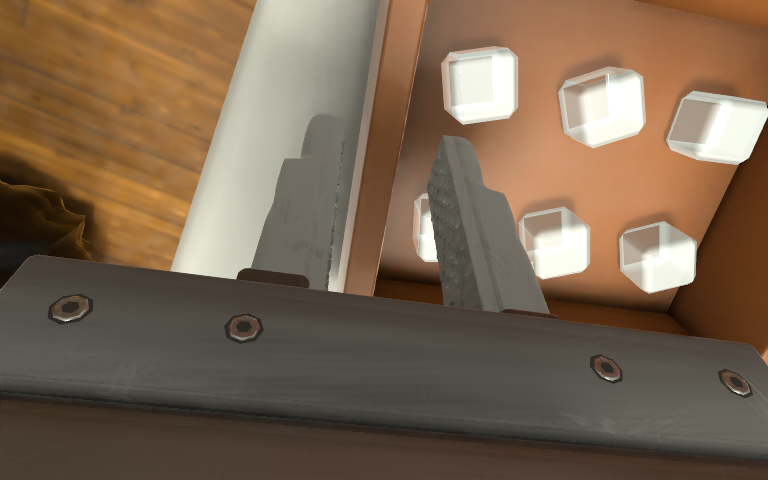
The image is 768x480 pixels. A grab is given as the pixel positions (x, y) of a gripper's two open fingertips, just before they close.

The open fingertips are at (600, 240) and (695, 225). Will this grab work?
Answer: Yes

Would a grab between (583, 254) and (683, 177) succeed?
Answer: No

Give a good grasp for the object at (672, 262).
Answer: [[602, 287], [693, 208]]

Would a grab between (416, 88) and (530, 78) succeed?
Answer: Yes

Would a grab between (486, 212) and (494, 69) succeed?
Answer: No

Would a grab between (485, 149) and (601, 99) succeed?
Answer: No

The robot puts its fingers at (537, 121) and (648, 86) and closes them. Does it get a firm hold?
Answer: Yes

